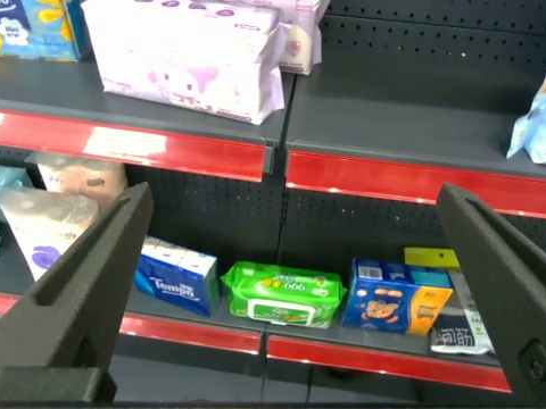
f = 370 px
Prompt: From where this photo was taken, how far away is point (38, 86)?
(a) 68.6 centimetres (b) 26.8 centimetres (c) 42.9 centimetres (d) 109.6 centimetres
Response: c

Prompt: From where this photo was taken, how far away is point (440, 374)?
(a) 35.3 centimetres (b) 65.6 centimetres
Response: b

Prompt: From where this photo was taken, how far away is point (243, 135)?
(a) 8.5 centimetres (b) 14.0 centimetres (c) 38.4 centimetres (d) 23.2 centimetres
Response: c

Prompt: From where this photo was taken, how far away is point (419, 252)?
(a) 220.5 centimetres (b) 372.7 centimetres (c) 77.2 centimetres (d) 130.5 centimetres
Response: c

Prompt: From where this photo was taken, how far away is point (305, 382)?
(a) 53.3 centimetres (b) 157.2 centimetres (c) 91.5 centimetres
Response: c

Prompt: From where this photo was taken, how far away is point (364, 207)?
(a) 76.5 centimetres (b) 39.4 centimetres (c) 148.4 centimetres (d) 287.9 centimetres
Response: a

